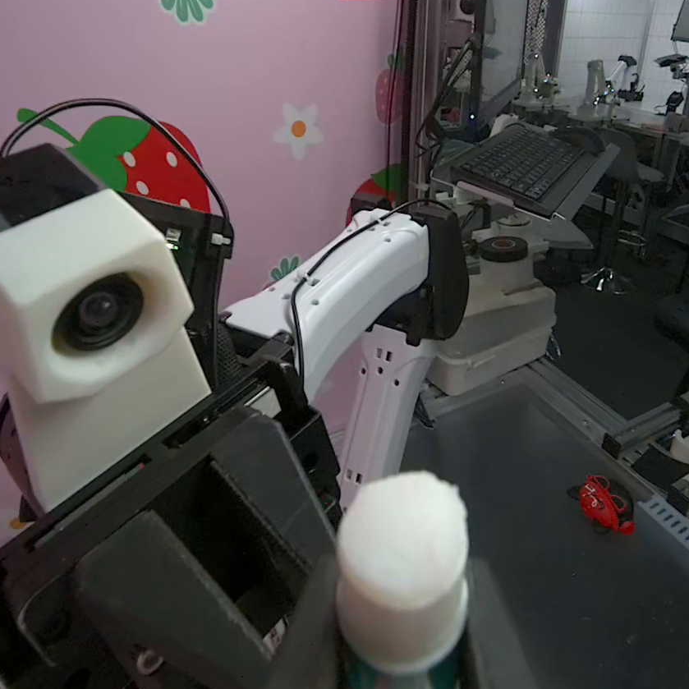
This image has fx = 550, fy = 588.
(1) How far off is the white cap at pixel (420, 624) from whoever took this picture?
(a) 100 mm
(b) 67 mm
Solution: b
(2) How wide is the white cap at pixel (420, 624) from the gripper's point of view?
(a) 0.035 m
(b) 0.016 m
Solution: b
